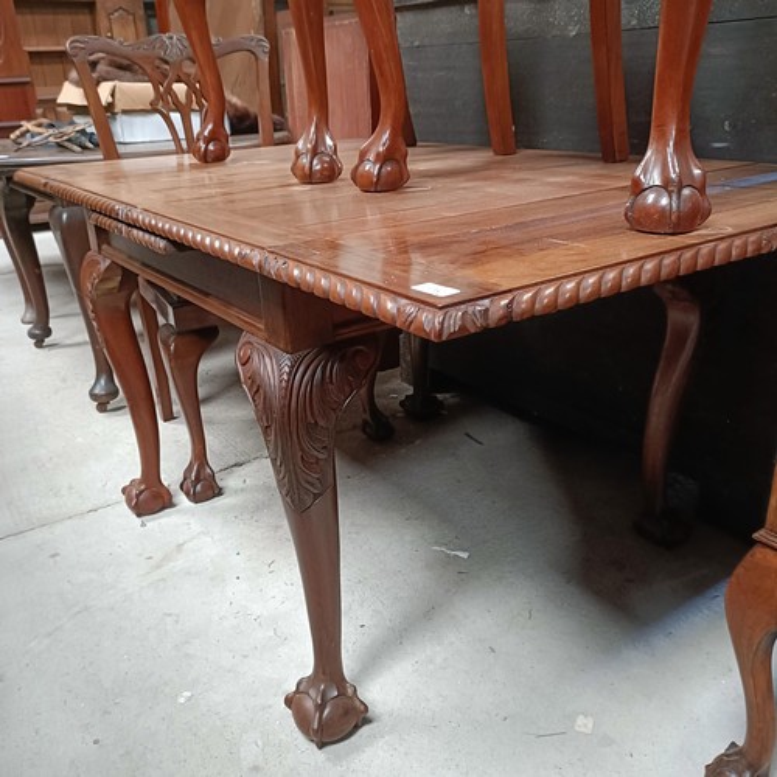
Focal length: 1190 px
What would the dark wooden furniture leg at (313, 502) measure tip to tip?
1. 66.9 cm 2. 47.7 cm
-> 2
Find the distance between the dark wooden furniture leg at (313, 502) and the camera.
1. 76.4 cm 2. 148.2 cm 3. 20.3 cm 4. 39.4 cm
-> 2
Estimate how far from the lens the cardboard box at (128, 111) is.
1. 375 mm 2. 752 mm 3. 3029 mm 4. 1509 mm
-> 3
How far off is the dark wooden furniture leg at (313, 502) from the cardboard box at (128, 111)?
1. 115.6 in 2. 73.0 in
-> 2
